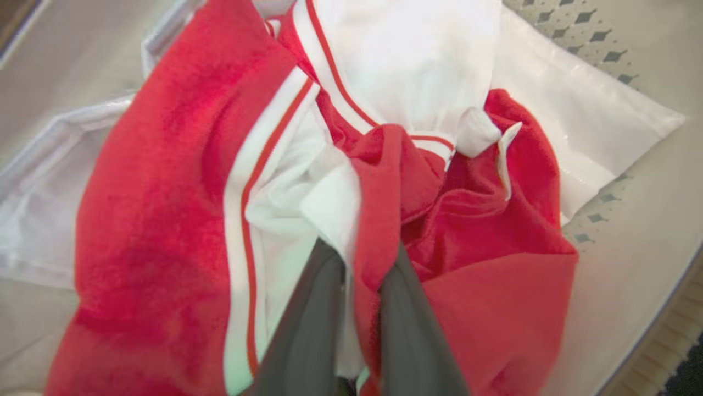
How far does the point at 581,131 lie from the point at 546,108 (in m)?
0.023

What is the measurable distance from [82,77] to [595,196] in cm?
38.6

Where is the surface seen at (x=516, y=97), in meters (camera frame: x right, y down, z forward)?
(0.094, -0.052, 0.152)

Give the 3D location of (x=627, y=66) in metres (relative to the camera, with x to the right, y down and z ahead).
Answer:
(0.142, -0.062, 0.130)

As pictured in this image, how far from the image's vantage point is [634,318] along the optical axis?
0.099m

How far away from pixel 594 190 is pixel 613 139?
29 mm

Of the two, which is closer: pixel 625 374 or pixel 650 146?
pixel 625 374

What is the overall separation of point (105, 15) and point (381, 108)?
0.265m

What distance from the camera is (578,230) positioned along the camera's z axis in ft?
0.461

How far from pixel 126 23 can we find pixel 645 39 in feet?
1.159

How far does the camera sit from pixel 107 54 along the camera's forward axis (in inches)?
8.50

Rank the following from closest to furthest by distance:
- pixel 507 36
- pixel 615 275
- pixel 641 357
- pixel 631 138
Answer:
pixel 641 357 → pixel 615 275 → pixel 631 138 → pixel 507 36

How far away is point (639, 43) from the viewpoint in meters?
0.121

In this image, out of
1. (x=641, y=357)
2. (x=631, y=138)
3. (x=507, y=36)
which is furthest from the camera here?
(x=507, y=36)

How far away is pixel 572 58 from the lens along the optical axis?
0.149 metres

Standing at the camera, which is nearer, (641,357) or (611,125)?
(641,357)

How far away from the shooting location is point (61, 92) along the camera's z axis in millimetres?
215

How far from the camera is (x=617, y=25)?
123mm

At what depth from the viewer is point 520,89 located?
153 millimetres

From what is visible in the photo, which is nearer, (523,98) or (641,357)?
(641,357)

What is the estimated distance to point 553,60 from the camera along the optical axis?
15.3 centimetres

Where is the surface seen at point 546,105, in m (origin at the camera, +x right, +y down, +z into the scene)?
(0.112, -0.047, 0.152)

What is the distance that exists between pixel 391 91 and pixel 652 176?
133 millimetres
